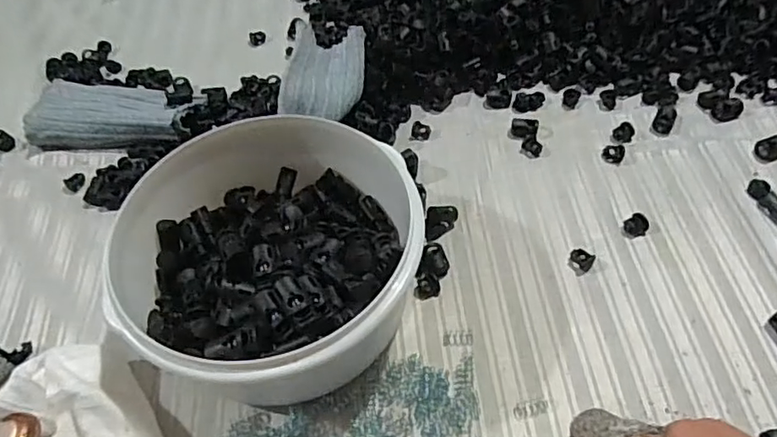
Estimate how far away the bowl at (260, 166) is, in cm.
32.1
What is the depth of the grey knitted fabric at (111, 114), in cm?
45.1
